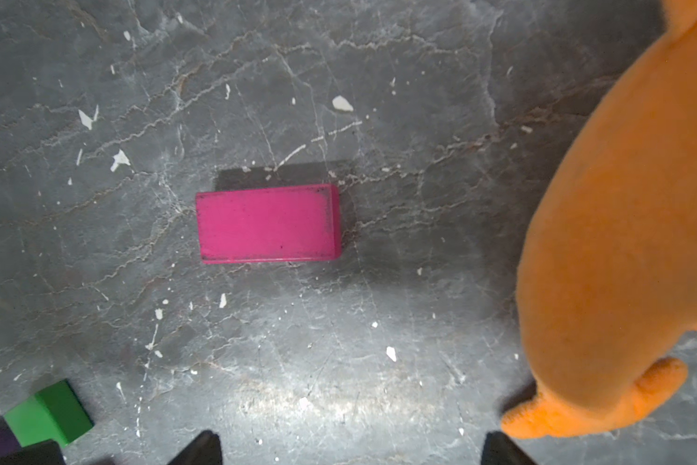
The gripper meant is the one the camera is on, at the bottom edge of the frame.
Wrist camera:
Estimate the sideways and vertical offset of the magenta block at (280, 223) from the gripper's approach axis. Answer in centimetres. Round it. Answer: Move the gripper 3 cm to the left and 4 cm up.
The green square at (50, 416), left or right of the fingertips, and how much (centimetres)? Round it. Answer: From here, 16 cm to the left.
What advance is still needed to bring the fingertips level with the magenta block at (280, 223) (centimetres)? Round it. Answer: About 6 cm along the axis.
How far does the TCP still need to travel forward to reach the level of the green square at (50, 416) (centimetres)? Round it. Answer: 5 cm in the pointing direction.
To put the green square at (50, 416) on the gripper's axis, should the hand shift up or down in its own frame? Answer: For pointing at the green square at (50, 416), the required vertical shift in gripper coordinates is down.
